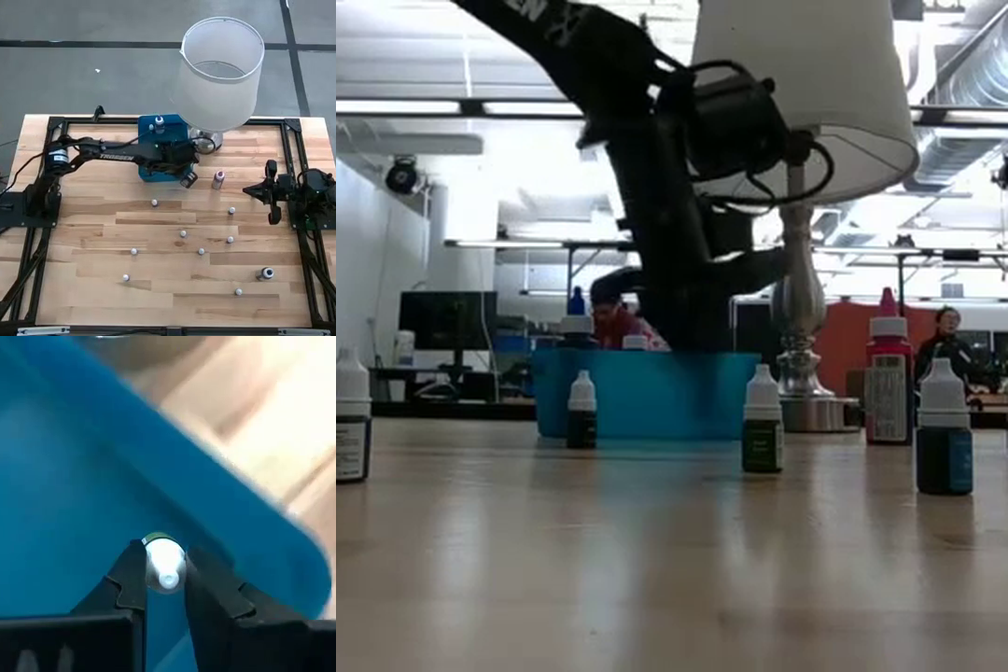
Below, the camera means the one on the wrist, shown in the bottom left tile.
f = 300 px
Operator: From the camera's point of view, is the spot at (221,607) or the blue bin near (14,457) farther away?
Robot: blue bin near (14,457)
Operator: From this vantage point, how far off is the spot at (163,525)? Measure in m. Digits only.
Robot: 0.161
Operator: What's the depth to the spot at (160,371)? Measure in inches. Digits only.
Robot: 6.9
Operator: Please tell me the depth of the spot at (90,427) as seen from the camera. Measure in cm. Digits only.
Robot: 16.7
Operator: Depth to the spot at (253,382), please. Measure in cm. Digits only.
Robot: 17.5
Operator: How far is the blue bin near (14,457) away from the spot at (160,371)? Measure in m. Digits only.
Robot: 0.097
